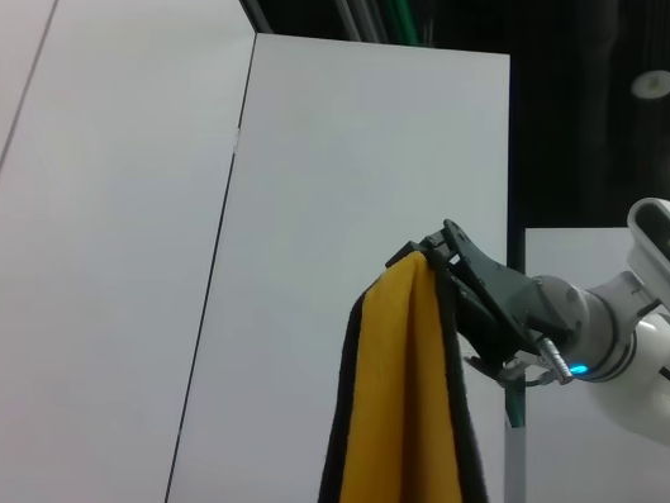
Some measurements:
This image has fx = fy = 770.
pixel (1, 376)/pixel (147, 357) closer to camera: pixel (1, 376)
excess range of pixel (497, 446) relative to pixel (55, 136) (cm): 18
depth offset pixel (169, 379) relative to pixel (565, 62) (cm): -276
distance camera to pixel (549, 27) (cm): 347
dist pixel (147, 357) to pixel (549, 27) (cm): 305
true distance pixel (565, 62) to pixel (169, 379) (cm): 322
